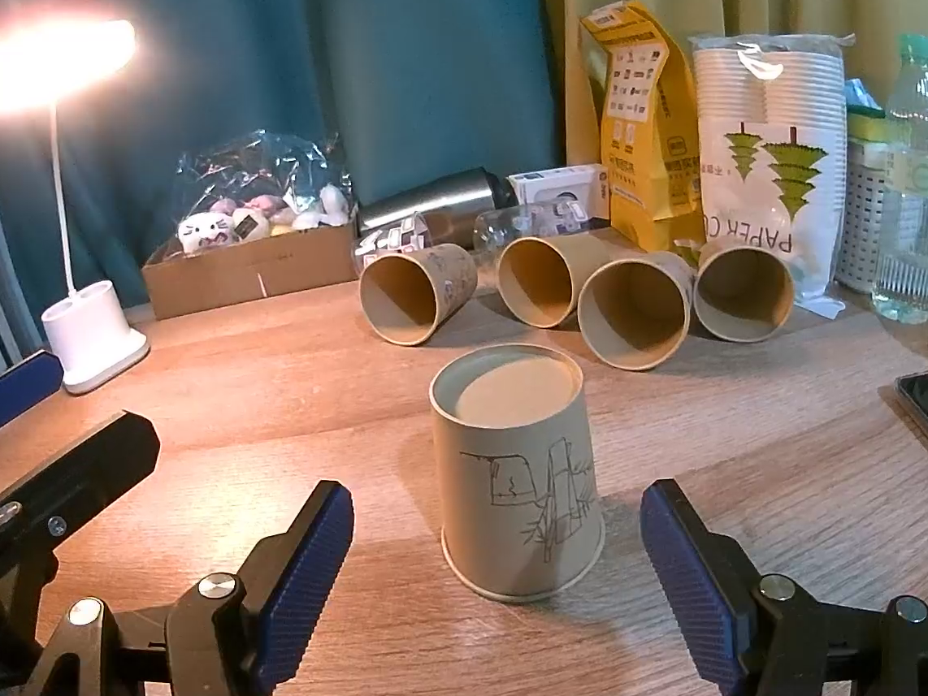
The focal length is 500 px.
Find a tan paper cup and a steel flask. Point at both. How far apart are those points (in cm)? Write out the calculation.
Tan paper cup: pixel (517, 472), depth ≈ 15.6 cm
Steel flask: pixel (435, 204), depth ≈ 51.0 cm
Offset in the image plane ≈ 20.8 cm
Depth offset = 51.0 − 15.6 = 35.4 cm
Total distance = √(offset in the image plane² + depth offset²) = √(20.8² + 35.4²) = 41.1 cm
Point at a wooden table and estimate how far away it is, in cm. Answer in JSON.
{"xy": [423, 675], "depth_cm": 15.4}
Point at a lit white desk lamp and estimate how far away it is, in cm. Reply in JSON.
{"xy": [94, 334], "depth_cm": 37.2}
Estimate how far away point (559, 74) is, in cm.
52.5
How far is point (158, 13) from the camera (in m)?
0.380
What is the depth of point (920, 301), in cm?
30.5
